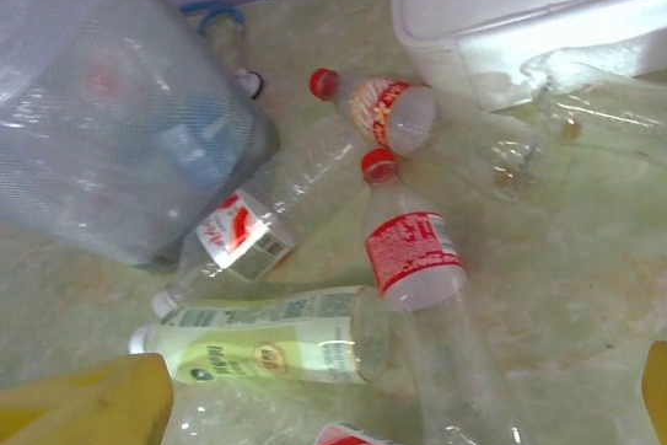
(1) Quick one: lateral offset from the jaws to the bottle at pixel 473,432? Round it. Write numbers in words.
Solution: right: four centimetres
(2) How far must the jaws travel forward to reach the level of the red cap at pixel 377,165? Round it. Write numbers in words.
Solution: twenty-nine centimetres
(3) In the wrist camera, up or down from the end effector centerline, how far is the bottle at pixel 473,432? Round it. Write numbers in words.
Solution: down: eighteen centimetres
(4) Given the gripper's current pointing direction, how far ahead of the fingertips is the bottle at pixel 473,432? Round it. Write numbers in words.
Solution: twelve centimetres
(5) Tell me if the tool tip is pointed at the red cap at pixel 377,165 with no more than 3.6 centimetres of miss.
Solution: no
